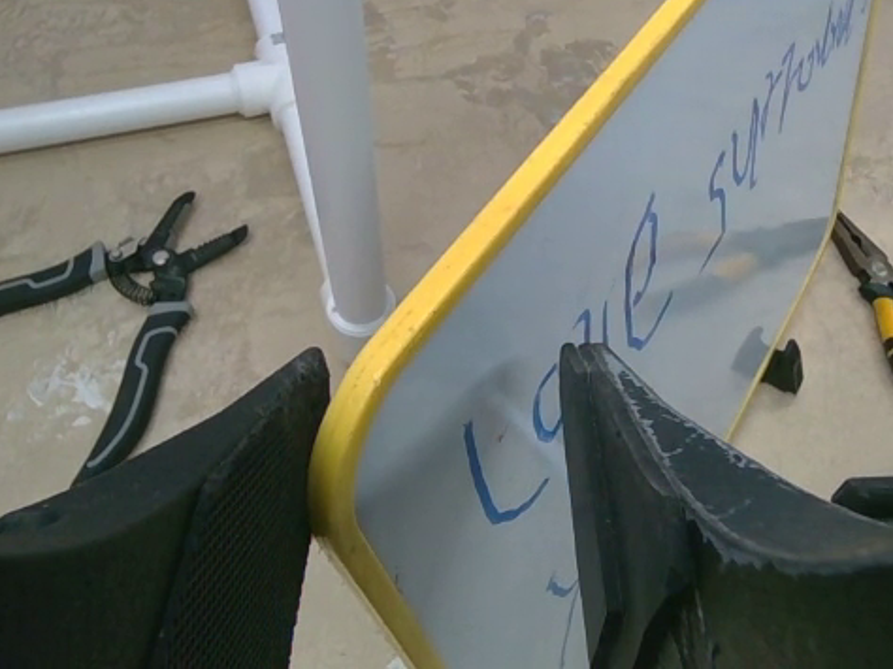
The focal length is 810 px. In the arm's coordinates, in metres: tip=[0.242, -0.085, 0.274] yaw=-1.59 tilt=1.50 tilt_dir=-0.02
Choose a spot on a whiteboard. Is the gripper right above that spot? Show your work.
Whiteboard: pixel (641, 245)
Spot straight below the gripper: (458, 357)
Gap right in the image ≈ 0.048 m
Gap up in the image ≈ 0.054 m
Image right, in the arm's axes = (cos(yaw), sin(yaw)) = (cos(-1.59), sin(-1.59)) = (-0.019, -1.000)
Image up, in the arm's axes = (-sin(yaw), cos(yaw)) = (1.000, -0.019)
Move = gap right * image right + gap up * image up = 0.048 * (-0.019, -1.000) + 0.054 * (1.000, -0.019) = (0.053, -0.049) m
Target = tip + move = (0.242, -0.085) + (0.053, -0.049) = (0.295, -0.134) m
Distance to move = sqrt(0.053^2 + (-0.049)^2) = 0.072 m
Lined up (within 0.02 m)? 0.072 >= 0.02, so no
